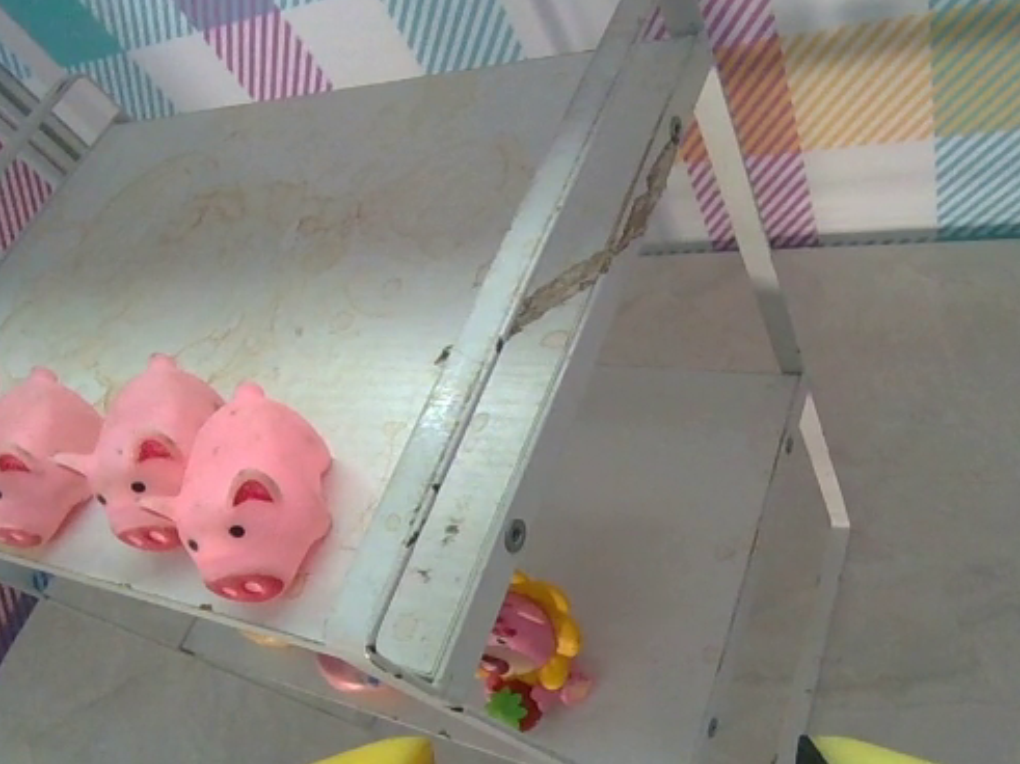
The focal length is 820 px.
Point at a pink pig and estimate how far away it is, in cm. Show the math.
Location: (163, 407)
Edge pixels: (107, 513), (218, 395)
Span in pixels = sqrt((218 - 107)**2 + (513 - 395)**2) = 162 px
Actual span ~ 4.0 cm
Depth = focal length * actual span / span in pixels = 820 * 4.0 / 162 = 20.2 cm
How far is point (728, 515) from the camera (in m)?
0.35
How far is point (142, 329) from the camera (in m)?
0.27
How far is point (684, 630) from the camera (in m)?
0.33
